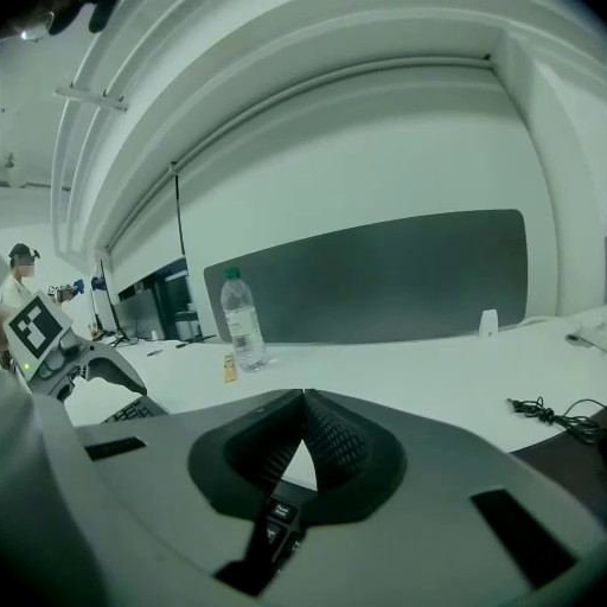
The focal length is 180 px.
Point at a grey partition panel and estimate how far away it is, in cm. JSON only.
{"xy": [404, 280], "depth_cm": 32.0}
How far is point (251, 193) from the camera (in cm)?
69.9
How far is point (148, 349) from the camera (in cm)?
61.3
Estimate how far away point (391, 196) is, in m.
0.52
